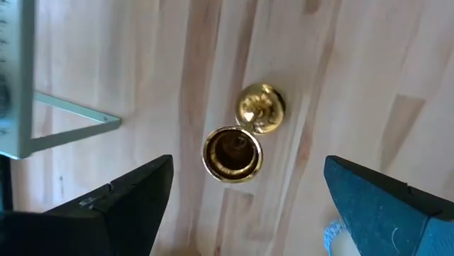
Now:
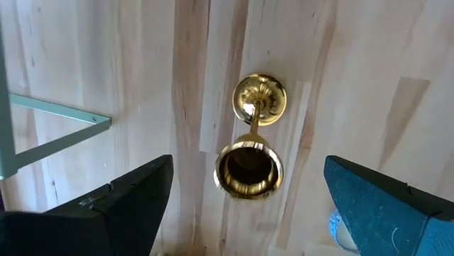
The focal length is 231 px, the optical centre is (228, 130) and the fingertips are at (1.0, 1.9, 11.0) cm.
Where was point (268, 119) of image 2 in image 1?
[267, 127]
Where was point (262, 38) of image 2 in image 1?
[265, 51]
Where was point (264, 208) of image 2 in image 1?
[261, 218]
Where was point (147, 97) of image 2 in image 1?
[155, 101]
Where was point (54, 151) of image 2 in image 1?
[66, 141]
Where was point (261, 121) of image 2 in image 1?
[261, 128]
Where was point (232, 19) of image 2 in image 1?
[238, 33]
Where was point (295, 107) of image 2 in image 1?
[294, 117]
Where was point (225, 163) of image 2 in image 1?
[212, 146]
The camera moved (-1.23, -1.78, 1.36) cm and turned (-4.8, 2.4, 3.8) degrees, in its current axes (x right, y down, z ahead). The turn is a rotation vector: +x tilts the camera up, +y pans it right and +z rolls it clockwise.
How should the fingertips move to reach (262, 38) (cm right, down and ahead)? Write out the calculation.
In image 1: (265, 51)
Lens distortion: small
Corrected for the turn = (265, 51) rotated by (4.8, -2.4, -3.8) degrees = (250, 27)
Parallax in x = 250 - 262 = -12 px
Pixels from centre = 250 - 228 = 22 px
Depth = (focal length * move right - pixels from centre * move ahead) / parallax = (231 * (-1.23) - 22 * 1.36) / (-12) = (-284.13 - 29.92) / (-12) = -314.05 / (-12) = 26.2 cm
Right of the camera = (x - centre x) * depth / focal length = (262 - 228) * 26.2 / 231 = 3.9 cm
Down from the camera = (y - centre y) * depth / focal length = (38 - 130) * 26.2 / 231 = -10.4 cm
From the fingertips = (right, down, depth) - fingertips = (3.9, -10.4, 26.2) - (1.0, 1.9, 11.0) = (2.9, -12.3, 15.2) cm
Would the fingertips close on that exact spot? no
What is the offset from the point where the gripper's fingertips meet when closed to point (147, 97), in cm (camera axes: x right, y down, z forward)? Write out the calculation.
In image 1: (155, 101)
Lens distortion: small
Corrected for the turn = (155, 101) rotated by (4.8, -2.4, -3.8) degrees = (141, 86)
Parallax in y = 86 - 97 = -11 px
Pixels from centre = 86 - 130 = -44 px
Depth = (focal length * move down - pixels from centre * move ahead) / parallax = (231 * (-1.78) - (-44) * 1.36) / (-11) = (-411.18 - (-59.84)) / (-11) = -351.34 / (-11) = 31.9 cm
Right of the camera = (x - centre x) * depth / focal length = (147 - 228) * 31.9 / 231 = -11.2 cm
Down from the camera = (y - centre y) * depth / focal length = (97 - 130) * 31.9 / 231 = -4.6 cm
From the fingertips = (right, down, depth) - fingertips = (-11.2, -4.6, 31.9) - (1.0, 1.9, 11.0) = (-12.2, -6.5, 20.9) cm
Would the fingertips close on that exact spot? no
